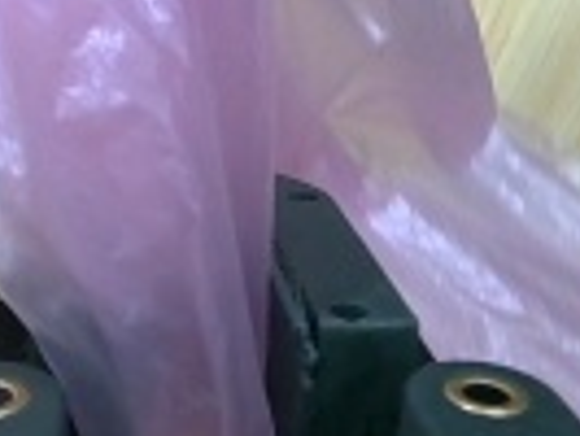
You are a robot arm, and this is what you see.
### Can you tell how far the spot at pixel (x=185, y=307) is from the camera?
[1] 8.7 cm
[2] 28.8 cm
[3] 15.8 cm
[1] 8.7 cm

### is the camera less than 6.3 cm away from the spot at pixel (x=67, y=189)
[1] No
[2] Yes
[1] No

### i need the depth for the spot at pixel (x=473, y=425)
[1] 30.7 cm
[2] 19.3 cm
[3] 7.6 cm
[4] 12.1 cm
[3] 7.6 cm

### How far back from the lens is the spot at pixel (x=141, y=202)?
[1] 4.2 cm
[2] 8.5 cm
[2] 8.5 cm

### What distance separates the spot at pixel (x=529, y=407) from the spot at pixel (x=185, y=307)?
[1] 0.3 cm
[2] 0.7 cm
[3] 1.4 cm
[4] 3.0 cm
[4] 3.0 cm

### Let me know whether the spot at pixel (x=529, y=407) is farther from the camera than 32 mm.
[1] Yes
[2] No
[1] Yes

